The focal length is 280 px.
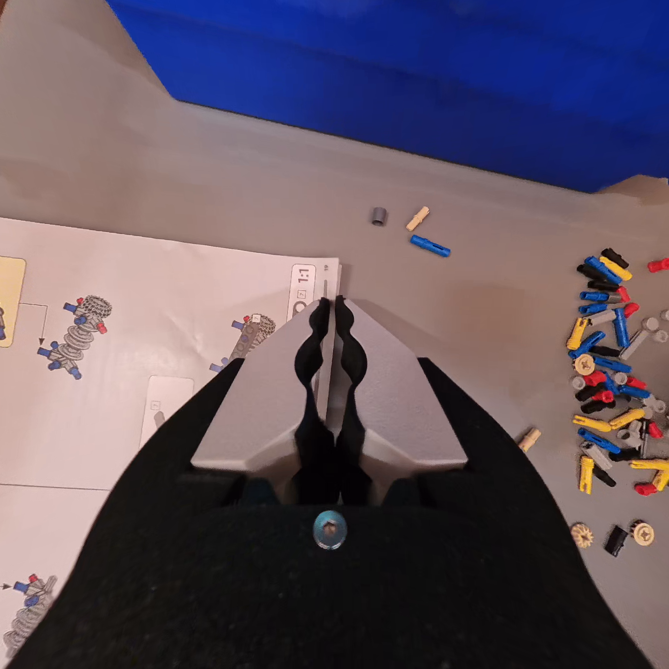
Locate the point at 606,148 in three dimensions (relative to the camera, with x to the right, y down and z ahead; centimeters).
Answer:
(13.6, -9.3, 14.0)

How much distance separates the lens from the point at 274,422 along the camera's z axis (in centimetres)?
7.4

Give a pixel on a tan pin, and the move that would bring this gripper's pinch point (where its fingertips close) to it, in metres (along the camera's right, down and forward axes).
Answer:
(417,218), offset (0.049, -0.053, 0.011)

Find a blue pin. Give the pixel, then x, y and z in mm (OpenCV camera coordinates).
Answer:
(430, 246), at (56, -51, 164)

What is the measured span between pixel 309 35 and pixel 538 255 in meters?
0.17

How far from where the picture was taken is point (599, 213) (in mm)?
180

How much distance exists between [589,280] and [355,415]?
194 mm

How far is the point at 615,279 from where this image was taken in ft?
0.57

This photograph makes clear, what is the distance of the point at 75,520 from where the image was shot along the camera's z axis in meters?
0.14

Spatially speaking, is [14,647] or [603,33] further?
[14,647]

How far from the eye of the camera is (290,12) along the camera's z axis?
0.10m

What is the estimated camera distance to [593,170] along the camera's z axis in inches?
6.23

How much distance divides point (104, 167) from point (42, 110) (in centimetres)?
4.7

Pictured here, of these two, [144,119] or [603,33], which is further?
[144,119]

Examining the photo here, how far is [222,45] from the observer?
0.12 meters

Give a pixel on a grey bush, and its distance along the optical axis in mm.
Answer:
[379,216], 160 mm

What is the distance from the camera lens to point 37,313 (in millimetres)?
144

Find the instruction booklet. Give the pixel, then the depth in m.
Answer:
[152, 325], 0.149 m

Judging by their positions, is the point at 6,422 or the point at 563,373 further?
the point at 563,373

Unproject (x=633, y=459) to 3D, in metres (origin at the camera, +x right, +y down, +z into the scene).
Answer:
(0.180, 0.075, 0.169)

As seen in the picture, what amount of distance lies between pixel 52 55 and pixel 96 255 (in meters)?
0.12
